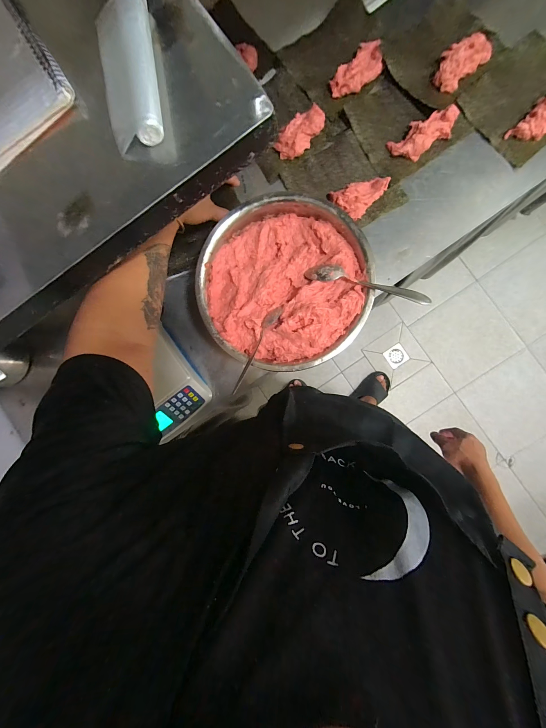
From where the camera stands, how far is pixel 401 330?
4.289 ft

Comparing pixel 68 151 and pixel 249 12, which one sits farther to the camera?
pixel 249 12

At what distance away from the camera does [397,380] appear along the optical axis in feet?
4.308

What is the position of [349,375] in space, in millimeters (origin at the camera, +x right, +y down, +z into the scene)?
(385, 59, 1326)

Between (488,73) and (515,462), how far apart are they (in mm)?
1489

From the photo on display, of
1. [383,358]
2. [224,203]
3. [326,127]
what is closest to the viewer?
[224,203]

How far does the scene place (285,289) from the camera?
472mm

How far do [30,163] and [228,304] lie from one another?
27.1cm

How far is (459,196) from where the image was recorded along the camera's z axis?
0.521m

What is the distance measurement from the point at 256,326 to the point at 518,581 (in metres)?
0.379

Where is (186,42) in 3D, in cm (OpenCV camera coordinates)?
(-8.8, -32.7, 26.8)

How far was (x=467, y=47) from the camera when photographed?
49.2cm

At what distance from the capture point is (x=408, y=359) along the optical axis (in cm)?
130.8

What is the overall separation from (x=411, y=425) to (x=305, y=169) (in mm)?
1171

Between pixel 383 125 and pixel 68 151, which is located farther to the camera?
pixel 383 125

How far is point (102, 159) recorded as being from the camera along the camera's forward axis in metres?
0.269

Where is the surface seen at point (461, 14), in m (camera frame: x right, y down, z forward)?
(0.377, -0.700, 0.526)

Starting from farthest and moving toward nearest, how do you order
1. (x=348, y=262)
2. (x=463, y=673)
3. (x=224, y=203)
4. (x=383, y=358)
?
(x=383, y=358), (x=224, y=203), (x=348, y=262), (x=463, y=673)

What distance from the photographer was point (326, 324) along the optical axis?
1.356ft

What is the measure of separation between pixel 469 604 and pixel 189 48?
52.6 cm

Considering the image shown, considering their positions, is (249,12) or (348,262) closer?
(348,262)

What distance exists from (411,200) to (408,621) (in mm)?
642

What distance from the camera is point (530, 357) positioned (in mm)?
1242
